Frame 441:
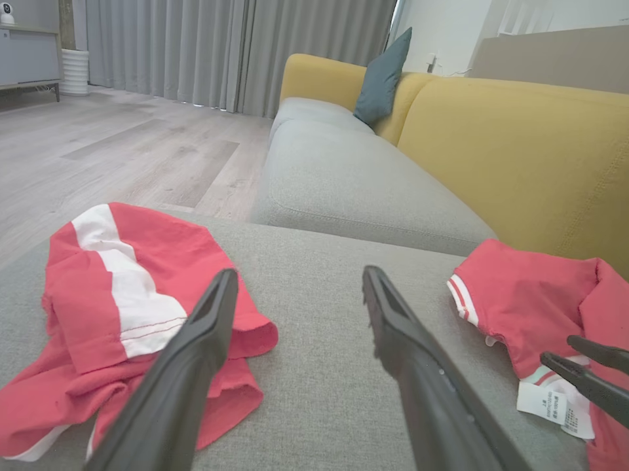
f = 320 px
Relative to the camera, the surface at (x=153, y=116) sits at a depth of 256.5 centimetres.
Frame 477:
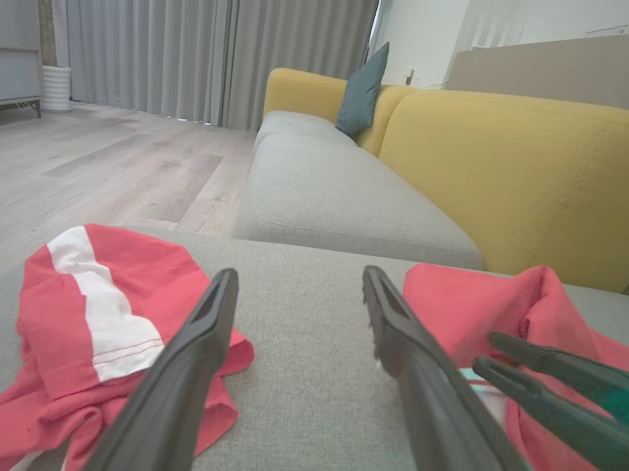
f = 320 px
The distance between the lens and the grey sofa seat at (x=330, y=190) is 80.0 centimetres.
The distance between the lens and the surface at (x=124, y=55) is 317.4 centimetres.
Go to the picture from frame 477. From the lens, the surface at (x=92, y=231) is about 30.4 centimetres away.
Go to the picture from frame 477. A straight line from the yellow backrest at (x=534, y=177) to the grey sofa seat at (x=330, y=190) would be 44.0 centimetres long.
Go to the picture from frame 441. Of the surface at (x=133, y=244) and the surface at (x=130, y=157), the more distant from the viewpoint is the surface at (x=130, y=157).
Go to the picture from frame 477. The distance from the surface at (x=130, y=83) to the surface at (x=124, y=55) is 25.6 centimetres.
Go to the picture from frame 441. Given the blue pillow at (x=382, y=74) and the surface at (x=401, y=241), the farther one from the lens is the blue pillow at (x=382, y=74).
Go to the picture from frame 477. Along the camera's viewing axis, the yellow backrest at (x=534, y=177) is 69.6 centimetres out.
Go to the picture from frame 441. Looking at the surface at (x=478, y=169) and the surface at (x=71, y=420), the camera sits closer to the surface at (x=71, y=420).
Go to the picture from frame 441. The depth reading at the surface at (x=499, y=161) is 86.6 centimetres.
